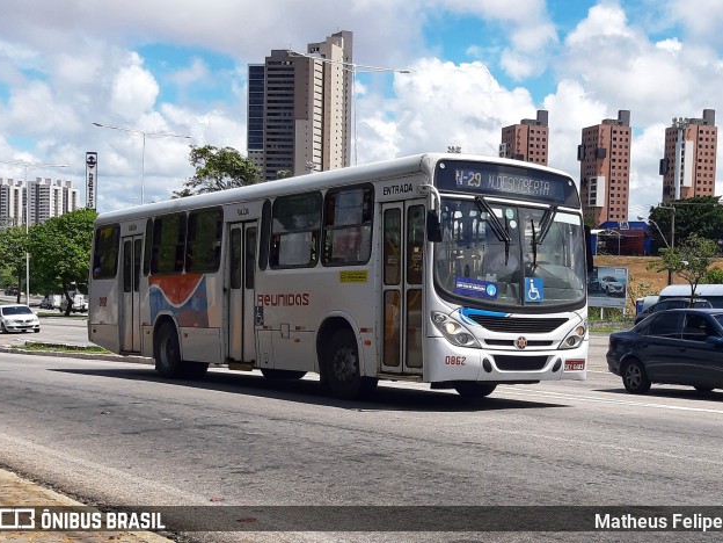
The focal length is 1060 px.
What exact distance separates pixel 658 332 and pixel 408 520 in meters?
12.6

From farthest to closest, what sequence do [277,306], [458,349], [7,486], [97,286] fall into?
1. [97,286]
2. [277,306]
3. [458,349]
4. [7,486]

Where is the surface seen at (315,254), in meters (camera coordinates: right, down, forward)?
(-0.68, -0.25, 15.89)

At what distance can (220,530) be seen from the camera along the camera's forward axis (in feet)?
23.6

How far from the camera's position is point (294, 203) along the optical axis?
16546 mm

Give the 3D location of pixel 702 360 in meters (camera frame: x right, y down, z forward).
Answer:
(5.68, 1.48, 17.71)

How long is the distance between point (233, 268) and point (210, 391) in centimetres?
216

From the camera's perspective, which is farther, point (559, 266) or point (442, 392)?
point (442, 392)

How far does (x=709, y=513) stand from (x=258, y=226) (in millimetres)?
11278

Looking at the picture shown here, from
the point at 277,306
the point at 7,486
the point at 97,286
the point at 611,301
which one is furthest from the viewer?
the point at 611,301

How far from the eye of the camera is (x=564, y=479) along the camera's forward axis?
8.58 m

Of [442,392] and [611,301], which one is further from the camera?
[611,301]

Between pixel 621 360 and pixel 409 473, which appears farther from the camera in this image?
pixel 621 360

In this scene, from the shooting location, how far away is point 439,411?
1409 cm

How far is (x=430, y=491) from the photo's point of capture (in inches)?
322

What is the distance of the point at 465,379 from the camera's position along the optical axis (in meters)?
13.5

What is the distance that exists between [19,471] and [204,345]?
369 inches

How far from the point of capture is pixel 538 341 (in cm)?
1407

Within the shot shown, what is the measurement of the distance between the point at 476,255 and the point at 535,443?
3.67 metres

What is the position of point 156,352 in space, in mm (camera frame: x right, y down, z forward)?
(-4025, 1585, 20933)

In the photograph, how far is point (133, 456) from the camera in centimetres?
1034

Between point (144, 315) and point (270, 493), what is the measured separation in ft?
44.7

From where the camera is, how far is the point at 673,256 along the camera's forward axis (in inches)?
3005
